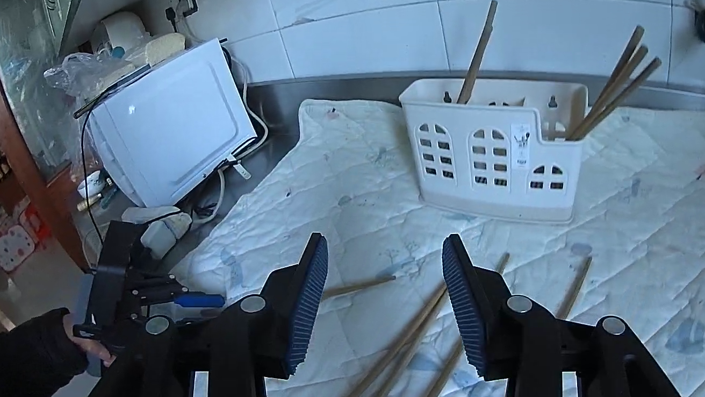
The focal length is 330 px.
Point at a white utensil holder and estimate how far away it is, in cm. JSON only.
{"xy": [486, 158], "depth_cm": 32.7}
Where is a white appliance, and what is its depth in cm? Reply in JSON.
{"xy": [163, 132], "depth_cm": 50.9}
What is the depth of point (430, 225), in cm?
37.9
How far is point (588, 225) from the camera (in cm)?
31.4
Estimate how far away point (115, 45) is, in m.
0.680
